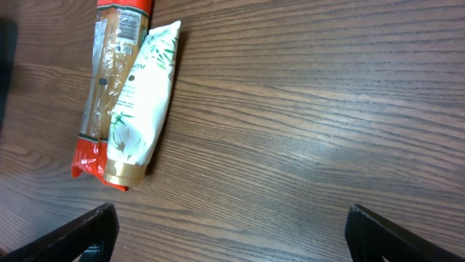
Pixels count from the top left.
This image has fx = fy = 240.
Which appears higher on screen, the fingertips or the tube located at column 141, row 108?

The tube located at column 141, row 108

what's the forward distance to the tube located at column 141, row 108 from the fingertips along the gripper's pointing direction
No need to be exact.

Approx. 20 cm

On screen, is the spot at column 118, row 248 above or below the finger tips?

Below

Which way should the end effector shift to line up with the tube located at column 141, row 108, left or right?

Left

